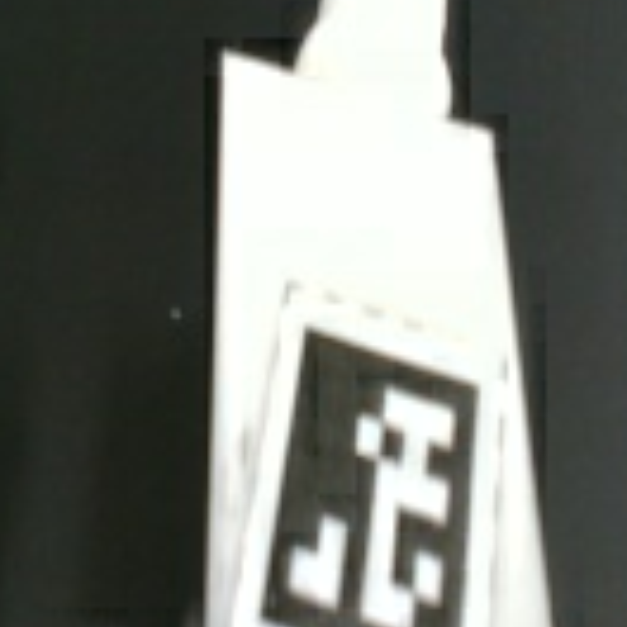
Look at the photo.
- the surface at (600, 35) depth from viewpoint (mm): 145
- the surface at (16, 244) camera depth (mm): 132
- farther target (the surface at (78, 116), the surface at (534, 453)): surface at (78, 116)
